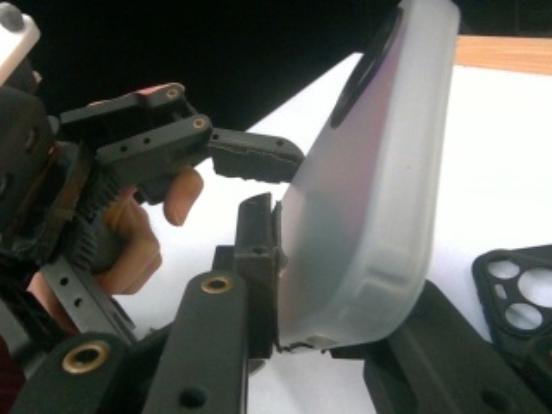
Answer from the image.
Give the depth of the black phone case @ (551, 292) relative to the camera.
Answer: 9.2 in
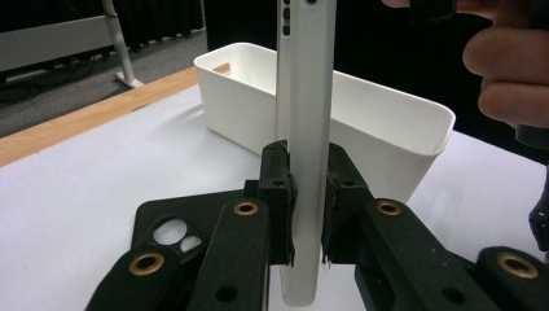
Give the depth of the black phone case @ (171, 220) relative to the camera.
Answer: 10.4 in
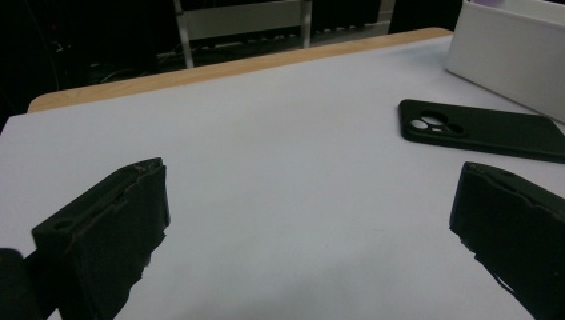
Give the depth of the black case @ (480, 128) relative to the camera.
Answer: 12.0 in
